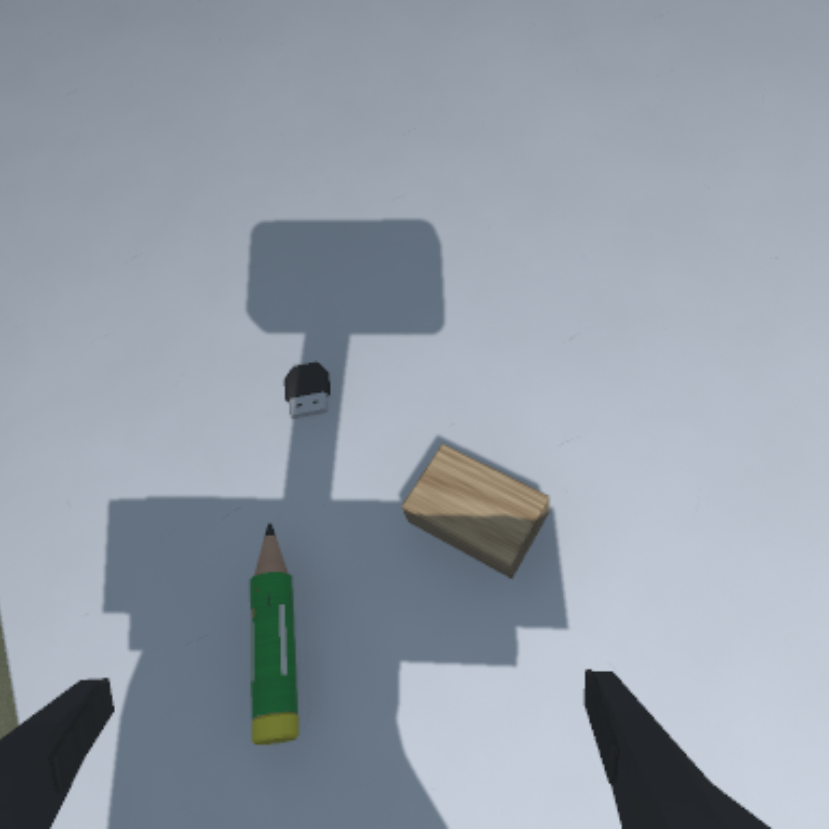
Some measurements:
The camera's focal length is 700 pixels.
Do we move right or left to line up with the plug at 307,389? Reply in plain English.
My answer: left.

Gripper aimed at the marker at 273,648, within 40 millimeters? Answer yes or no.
no

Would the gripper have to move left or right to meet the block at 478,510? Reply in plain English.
Right, that's it.

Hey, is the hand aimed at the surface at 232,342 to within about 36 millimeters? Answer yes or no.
no

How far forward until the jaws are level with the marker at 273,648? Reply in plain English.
It's 109 millimeters.

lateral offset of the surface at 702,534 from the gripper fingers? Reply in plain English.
From here, 126 millimeters right.

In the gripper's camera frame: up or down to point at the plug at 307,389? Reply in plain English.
Move the hand up.

